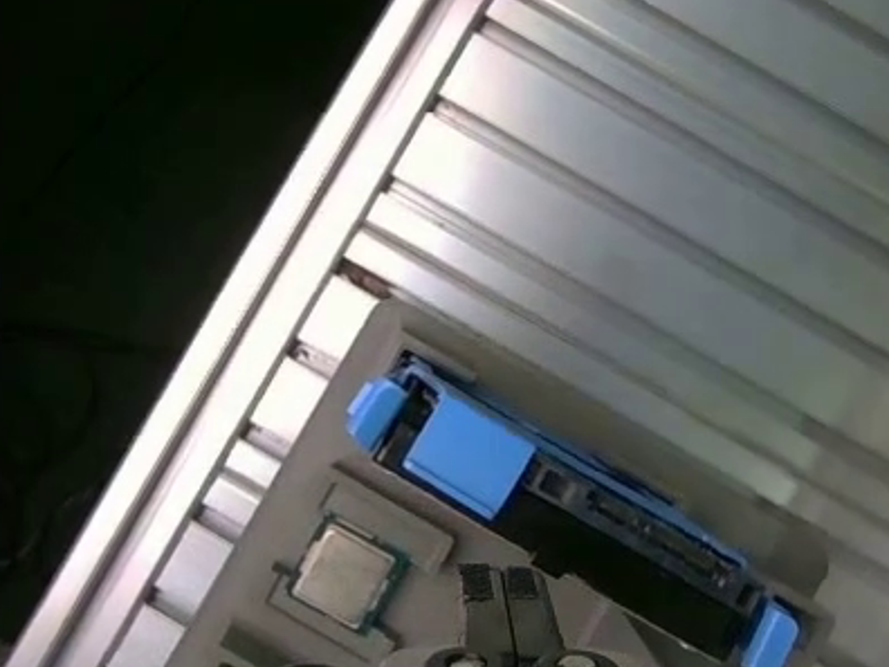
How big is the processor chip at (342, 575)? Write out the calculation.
Actual span ≈ 3.5 cm
Endpoints: (306, 555), (383, 597)
Apparent span = √((383 - 306)² + (597 - 555)²) = 88 px
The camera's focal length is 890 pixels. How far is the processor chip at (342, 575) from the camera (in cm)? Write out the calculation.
Depth = focal length × actual span / apparent span = 890 × 3.5 / 88 = 35.4 cm
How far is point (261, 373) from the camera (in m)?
0.375
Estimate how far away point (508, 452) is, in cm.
21.6
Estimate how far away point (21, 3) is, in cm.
121.4
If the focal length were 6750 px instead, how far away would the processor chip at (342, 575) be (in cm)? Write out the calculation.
Depth = focal length × actual span / apparent span = 6750 × 3.5 / 88 = 268.5 cm
